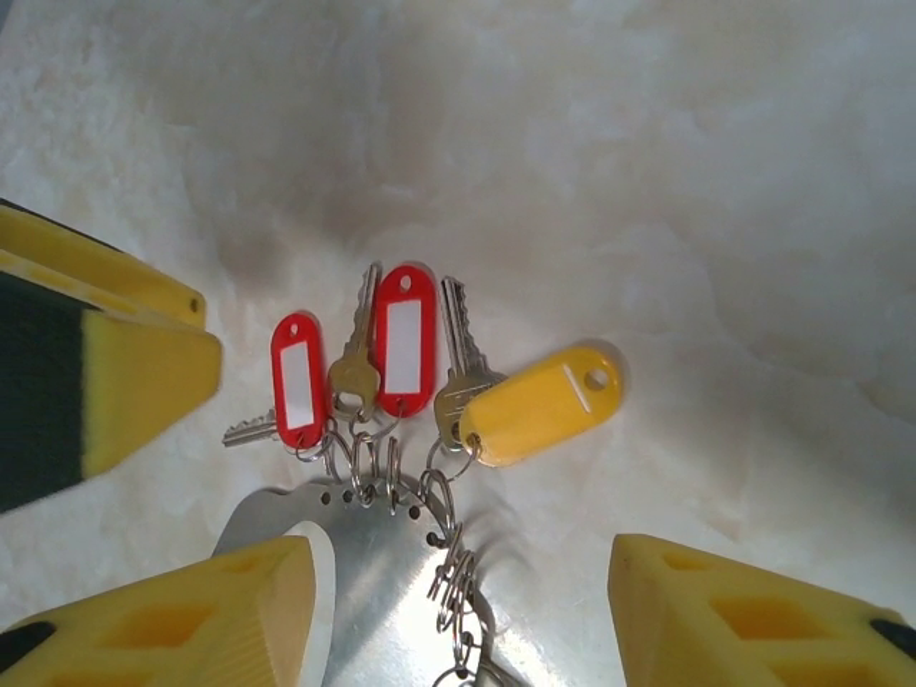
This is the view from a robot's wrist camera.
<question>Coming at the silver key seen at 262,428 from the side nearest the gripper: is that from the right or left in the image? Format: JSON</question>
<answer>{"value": "right"}</answer>
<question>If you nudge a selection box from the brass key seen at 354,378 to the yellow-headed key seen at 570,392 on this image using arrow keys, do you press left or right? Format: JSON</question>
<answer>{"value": "right"}</answer>
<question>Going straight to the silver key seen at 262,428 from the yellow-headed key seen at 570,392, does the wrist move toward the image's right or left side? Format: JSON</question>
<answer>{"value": "left"}</answer>
